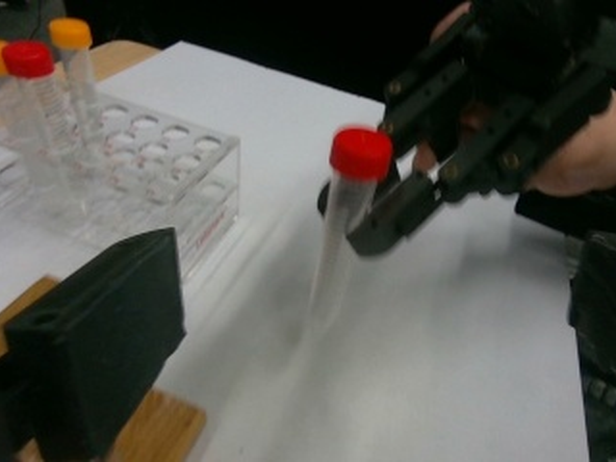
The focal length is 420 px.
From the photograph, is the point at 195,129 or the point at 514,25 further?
the point at 195,129

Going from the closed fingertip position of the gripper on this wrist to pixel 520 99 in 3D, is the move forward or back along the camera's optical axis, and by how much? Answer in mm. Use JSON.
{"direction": "forward", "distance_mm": 49}

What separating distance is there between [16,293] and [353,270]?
0.216 metres

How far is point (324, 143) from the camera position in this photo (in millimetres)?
432

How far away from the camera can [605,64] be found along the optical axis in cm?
15.1

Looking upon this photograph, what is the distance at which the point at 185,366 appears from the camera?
0.796 feet

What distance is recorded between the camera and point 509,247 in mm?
348

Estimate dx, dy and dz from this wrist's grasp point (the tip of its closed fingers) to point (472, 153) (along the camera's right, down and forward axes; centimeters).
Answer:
(4.7, -3.8, 4.6)

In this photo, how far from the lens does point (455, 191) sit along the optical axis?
0.159m

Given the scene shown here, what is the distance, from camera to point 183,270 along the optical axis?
0.279m

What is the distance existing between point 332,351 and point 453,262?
131 millimetres

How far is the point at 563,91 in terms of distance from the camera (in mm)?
154

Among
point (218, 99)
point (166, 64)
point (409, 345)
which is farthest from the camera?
point (166, 64)

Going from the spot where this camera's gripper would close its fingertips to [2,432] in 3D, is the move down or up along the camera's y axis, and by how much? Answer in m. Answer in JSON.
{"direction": "down", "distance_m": 0.017}

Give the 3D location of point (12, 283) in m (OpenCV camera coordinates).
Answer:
(-0.182, 0.033, 0.270)

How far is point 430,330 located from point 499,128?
6.32 inches

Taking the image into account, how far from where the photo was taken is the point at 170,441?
199mm

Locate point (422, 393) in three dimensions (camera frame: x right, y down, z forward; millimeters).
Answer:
(68, 97, 245)

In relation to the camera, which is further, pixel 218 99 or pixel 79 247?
pixel 218 99

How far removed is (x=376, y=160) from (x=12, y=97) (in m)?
0.220

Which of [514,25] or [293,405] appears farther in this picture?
[293,405]

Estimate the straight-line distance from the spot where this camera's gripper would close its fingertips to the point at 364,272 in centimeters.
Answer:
20.0

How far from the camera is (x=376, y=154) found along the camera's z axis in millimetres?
140

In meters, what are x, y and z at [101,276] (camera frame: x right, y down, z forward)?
(-0.032, 0.007, 0.067)

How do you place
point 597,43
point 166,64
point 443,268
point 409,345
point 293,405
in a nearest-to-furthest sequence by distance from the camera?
point 597,43
point 293,405
point 409,345
point 443,268
point 166,64

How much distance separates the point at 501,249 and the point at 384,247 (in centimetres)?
22.3

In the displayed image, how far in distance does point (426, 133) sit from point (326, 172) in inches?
8.22
